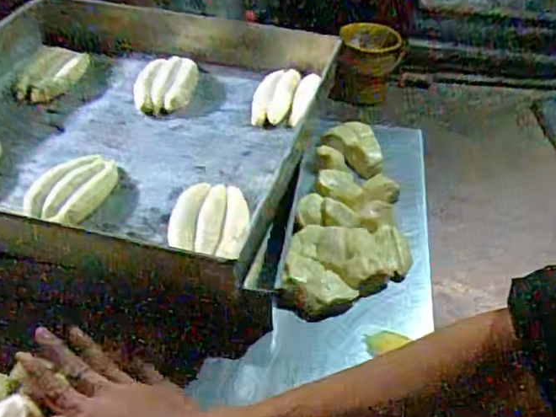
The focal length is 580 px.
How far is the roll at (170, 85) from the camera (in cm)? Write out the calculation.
Endpoints: (133, 85), (197, 85)
Actual size ≈ 8.6 cm
Size in pixels = 197 - 133 = 64 px
Distance from the camera = focal length · actual size / size in pixels = 580 · 8.6 / 64 = 77.9 cm
